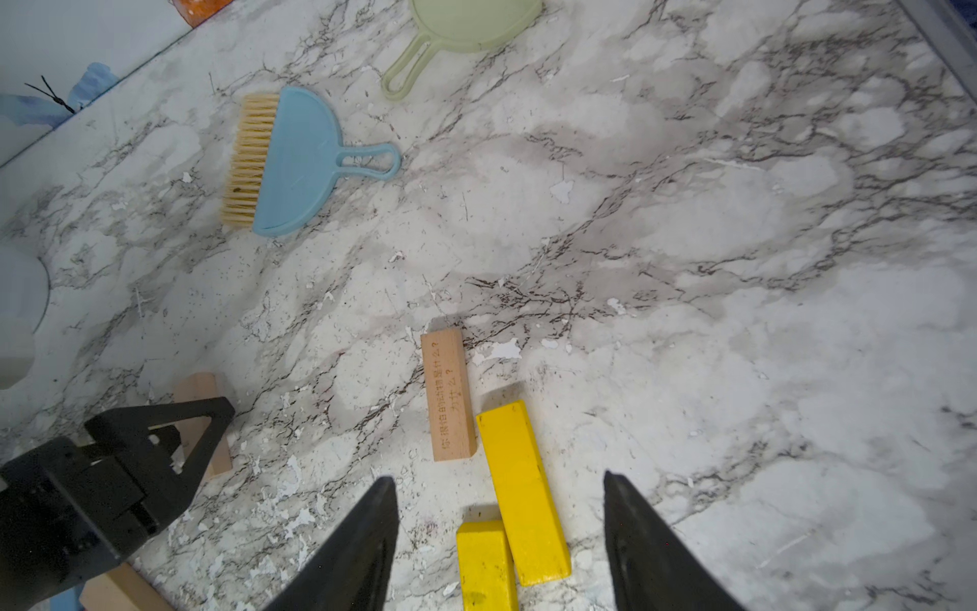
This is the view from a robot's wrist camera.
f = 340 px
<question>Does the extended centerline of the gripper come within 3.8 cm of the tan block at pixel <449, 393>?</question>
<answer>nope</answer>
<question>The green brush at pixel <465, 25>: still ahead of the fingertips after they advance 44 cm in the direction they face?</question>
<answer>nope</answer>
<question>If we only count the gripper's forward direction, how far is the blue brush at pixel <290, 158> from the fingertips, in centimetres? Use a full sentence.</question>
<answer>In the gripper's forward direction, the gap from the tips to the blue brush at pixel <290, 158> measures 23.7 cm.</answer>
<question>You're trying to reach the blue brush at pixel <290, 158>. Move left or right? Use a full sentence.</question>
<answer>The side of the gripper that the blue brush at pixel <290, 158> is on is the left.</answer>
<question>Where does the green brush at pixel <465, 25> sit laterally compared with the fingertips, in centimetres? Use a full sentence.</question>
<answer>The horizontal offset in the image from the tool tip to the green brush at pixel <465, 25> is 2.3 cm left.</answer>
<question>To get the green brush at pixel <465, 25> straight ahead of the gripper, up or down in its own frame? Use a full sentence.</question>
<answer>For pointing at the green brush at pixel <465, 25>, the required vertical shift in the gripper frame is up.</answer>
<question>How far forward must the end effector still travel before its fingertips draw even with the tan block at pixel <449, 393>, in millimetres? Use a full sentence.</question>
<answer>Measured along the approach axis, the fingertips are short of the tan block at pixel <449, 393> by 108 mm.</answer>
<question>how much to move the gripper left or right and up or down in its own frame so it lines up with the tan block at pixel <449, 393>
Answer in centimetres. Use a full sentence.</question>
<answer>The alignment correction needed for the tan block at pixel <449, 393> in gripper coordinates is 2.8 cm left and 5.7 cm down.</answer>
